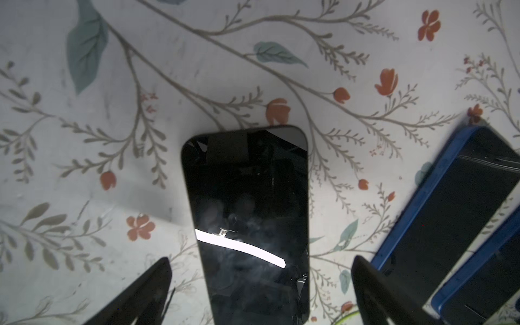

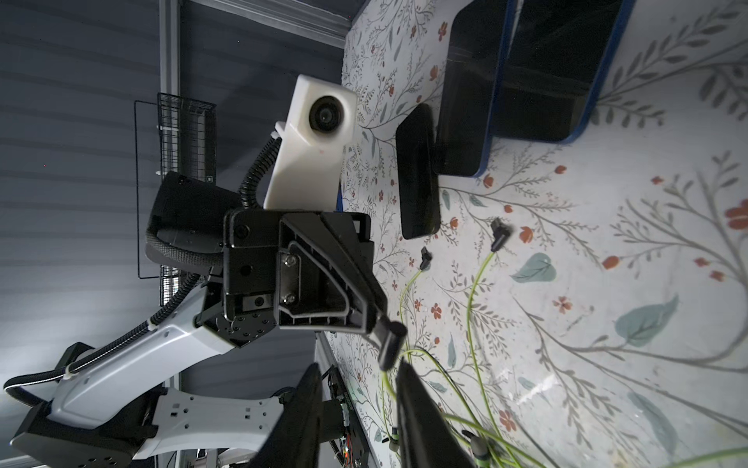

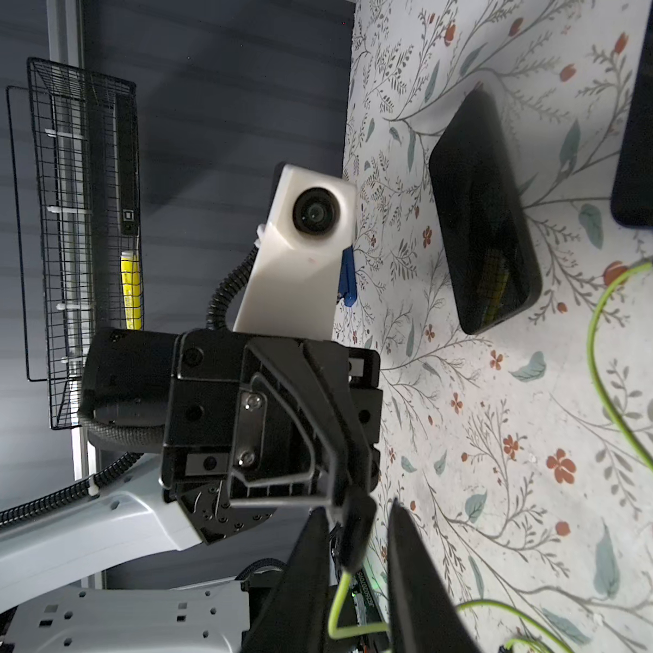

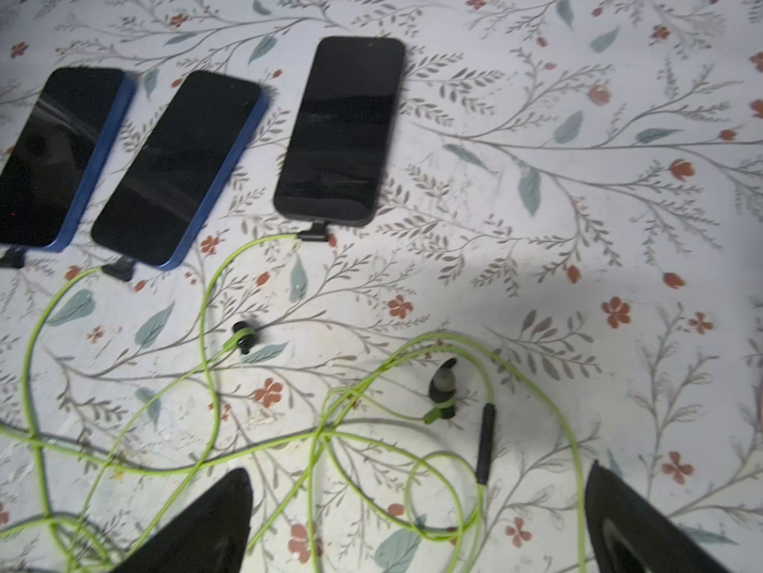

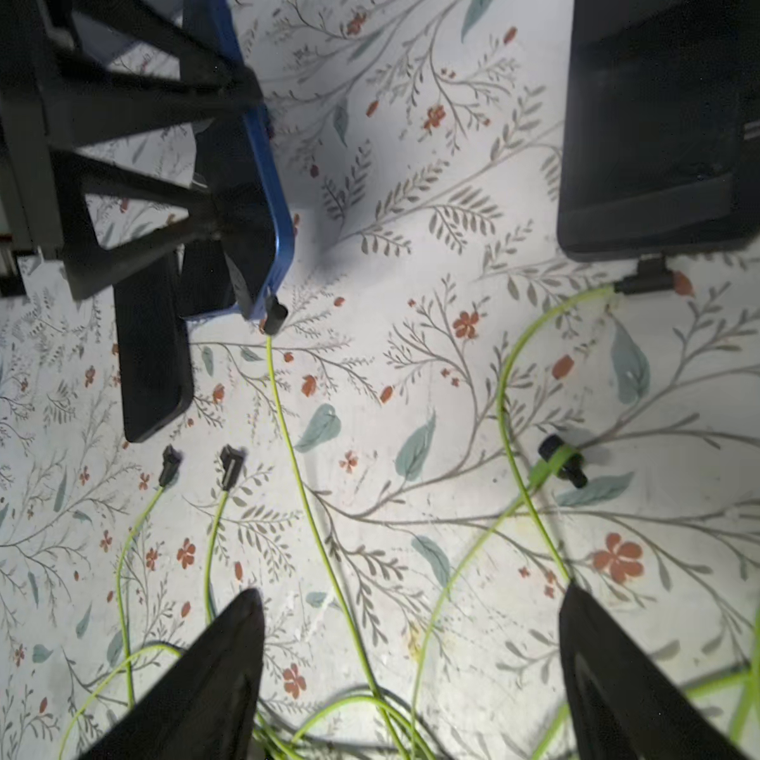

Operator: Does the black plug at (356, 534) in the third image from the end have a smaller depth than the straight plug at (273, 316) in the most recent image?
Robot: Yes
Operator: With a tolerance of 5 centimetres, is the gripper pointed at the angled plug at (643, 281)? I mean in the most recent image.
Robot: No
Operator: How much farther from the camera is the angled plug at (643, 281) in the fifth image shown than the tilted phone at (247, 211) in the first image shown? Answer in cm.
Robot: 4.6 centimetres
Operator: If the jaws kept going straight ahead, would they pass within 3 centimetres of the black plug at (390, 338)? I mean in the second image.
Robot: Yes
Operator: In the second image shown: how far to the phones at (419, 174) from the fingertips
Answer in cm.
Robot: 25.1 centimetres
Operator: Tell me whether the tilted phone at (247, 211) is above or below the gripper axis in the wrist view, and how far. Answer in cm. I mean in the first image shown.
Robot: Up 1.1 centimetres
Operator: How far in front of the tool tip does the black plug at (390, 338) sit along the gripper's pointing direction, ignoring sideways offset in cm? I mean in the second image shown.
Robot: 0.6 centimetres
